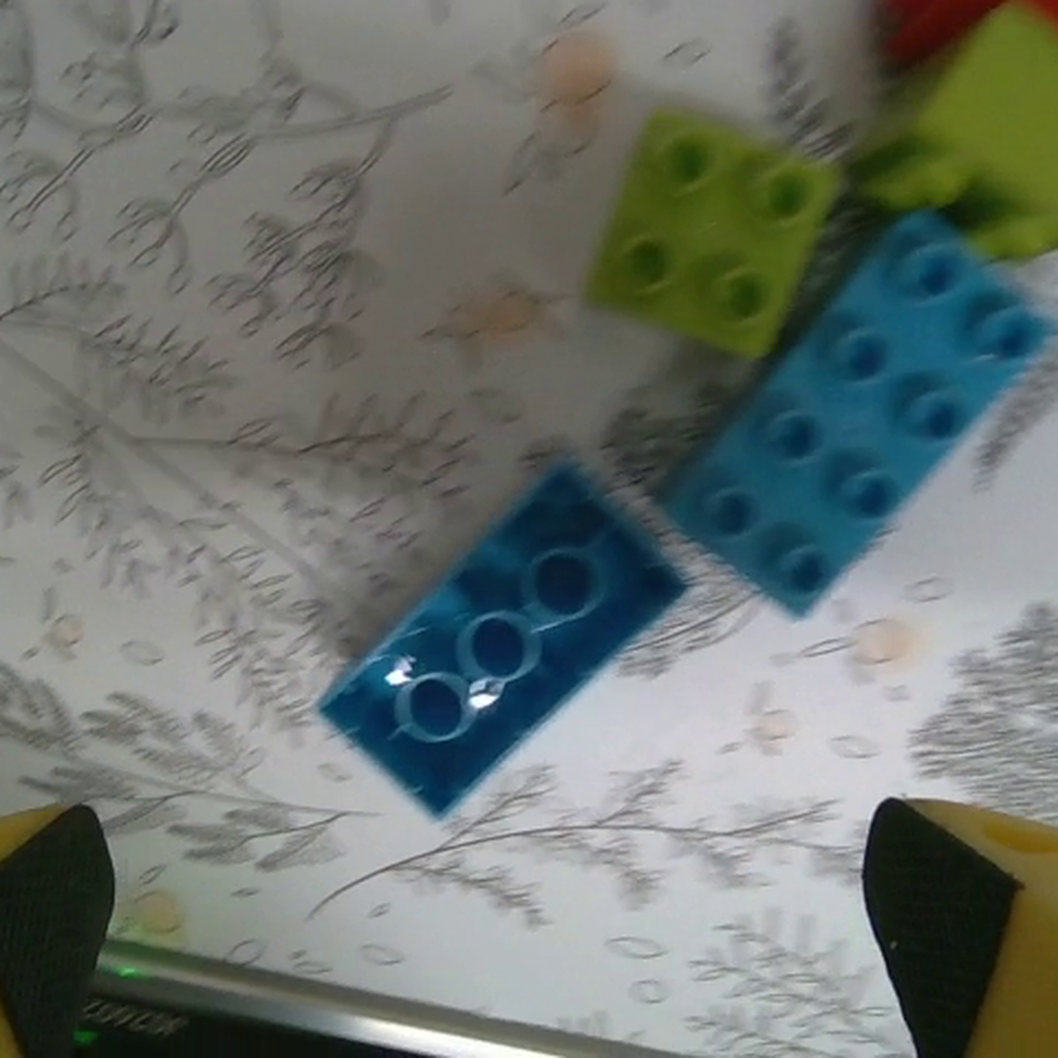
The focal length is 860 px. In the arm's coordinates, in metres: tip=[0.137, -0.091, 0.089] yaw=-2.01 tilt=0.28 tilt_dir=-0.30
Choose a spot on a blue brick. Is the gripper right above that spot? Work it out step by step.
Blue brick: at (565, 578)
Spot straight below the gripper: (494, 665)
Error right in the picture ≈ 0.011 m
Error up in the picture ≈ 0.016 m
Picture right, in the arm's axes = (cos(yaw), sin(yaw)) = (cos(-2.01), sin(-2.01)) = (-0.425, -0.905)
Picture up, in the arm's axes = (-sin(yaw), cos(yaw)) = (0.905, -0.425)
Move = error right * picture right + error up * picture up = 0.011 * (-0.425, -0.905) + 0.016 * (0.905, -0.425) = (0.010, -0.017) m
New position = tip + move = (0.137, -0.091) + (0.010, -0.017) = (0.147, -0.108) m
Distance to move = sqrt(0.010^2 + (-0.017)^2) = 0.01972 m
Lined up (within 0.02 m)? 0.01972 < 0.02, so yes
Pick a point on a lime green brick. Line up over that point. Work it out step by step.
Lime green brick: at (717, 219)
Spot straight below the gripper: (494, 665)
Error right in the picture ≈ 0.035 m
Error up in the picture ≈ 0.075 m
Picture right, in the arm's axes = (cos(yaw), sin(yaw)) = (cos(-2.01), sin(-2.01)) = (-0.425, -0.905)
Picture up, in the arm's axes = (-sin(yaw), cos(yaw)) = (0.905, -0.425)
Move = error right * picture right + error up * picture up = 0.035 * (-0.425, -0.905) + 0.075 * (0.905, -0.425) = (0.053, -0.064) m
New position = tip + move = (0.137, -0.091) + (0.053, -0.064) = (0.190, -0.155) m
Distance to move = sqrt(0.053^2 + (-0.064)^2) = 0.083 m
Lined up before the move (within 0.02 m)? 0.083 >= 0.02, so no
